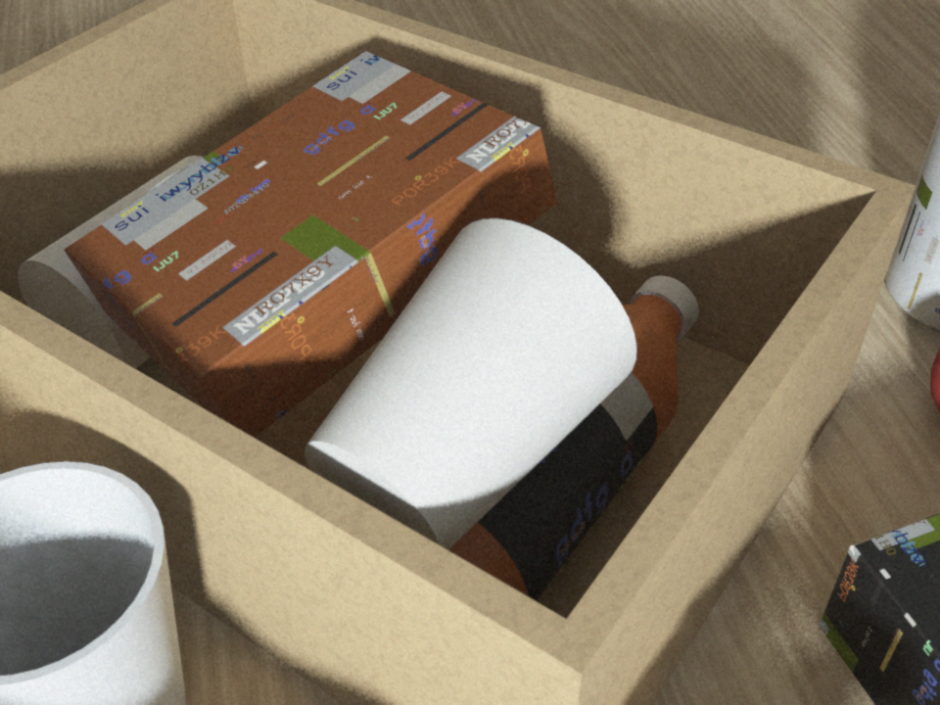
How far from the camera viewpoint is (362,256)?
0.396 metres

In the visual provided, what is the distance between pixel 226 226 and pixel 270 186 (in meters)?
0.027

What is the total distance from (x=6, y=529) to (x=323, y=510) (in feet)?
0.410

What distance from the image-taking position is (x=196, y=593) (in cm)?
42.5

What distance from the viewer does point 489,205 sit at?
1.402ft

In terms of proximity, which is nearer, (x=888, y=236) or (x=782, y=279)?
(x=888, y=236)

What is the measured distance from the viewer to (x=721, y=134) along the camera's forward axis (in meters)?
0.457

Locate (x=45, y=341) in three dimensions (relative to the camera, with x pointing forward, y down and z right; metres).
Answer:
(0.370, -0.004, -0.146)

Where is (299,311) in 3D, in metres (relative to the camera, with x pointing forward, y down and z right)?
(0.388, -0.015, -0.062)

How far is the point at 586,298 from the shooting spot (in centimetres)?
35.3

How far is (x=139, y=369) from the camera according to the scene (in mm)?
526

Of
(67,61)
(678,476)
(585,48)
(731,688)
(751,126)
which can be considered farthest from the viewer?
(585,48)

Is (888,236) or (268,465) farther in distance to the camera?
(888,236)

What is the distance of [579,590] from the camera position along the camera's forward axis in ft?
1.416

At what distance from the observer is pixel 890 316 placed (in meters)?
0.550

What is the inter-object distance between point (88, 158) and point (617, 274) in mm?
276

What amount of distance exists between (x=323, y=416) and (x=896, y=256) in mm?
301
